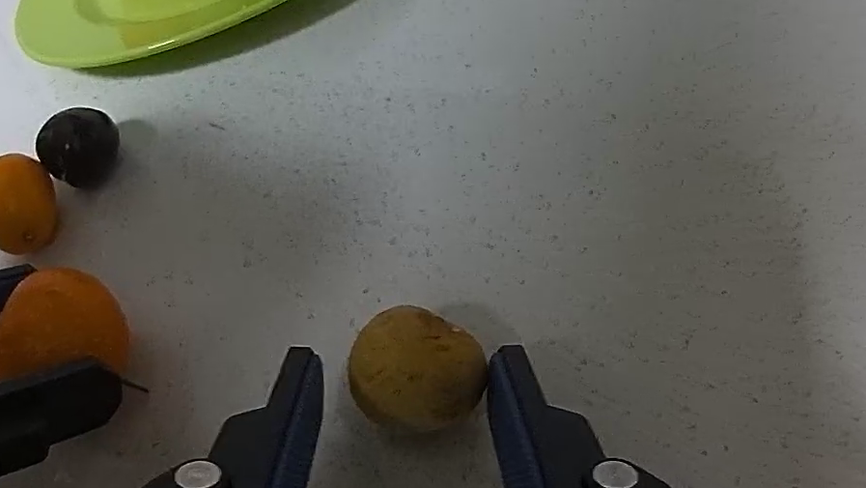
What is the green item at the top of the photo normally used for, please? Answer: It looks like a plate, which is normally used for serving food.
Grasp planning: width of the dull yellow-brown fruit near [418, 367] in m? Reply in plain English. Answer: The dull yellow-brown fruit near [418, 367] is roughly 0.028 meters across.
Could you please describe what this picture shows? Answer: A dull yellow-brown, roundish item sits between two dark gripper fingers on a pale speckled surface, with two orange items, a dark round one, a second dark gripper part and part of a green plate to the left.
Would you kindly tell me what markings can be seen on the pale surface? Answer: It is scattered with small dark specks.
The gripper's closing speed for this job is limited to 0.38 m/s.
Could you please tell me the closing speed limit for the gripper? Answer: 0.38 m/s
